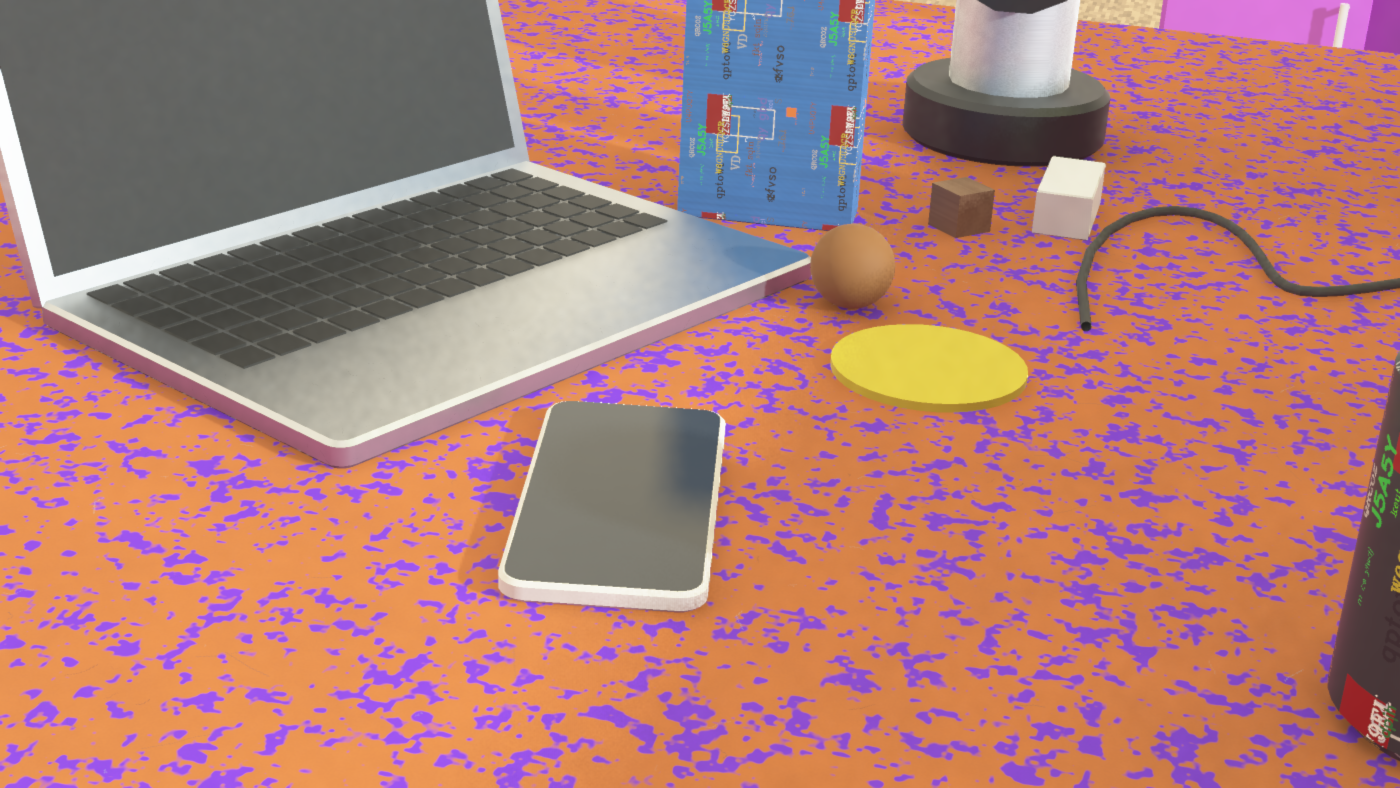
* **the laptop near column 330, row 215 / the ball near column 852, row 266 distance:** 264 millimetres
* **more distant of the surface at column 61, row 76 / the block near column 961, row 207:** The block near column 961, row 207
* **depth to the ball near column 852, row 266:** 898 millimetres
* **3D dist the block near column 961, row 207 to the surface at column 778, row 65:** 121 millimetres
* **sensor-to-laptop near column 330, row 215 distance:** 968 millimetres
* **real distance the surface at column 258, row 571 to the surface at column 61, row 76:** 298 millimetres
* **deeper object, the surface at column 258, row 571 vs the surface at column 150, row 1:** The surface at column 150, row 1
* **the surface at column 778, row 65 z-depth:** 988 millimetres
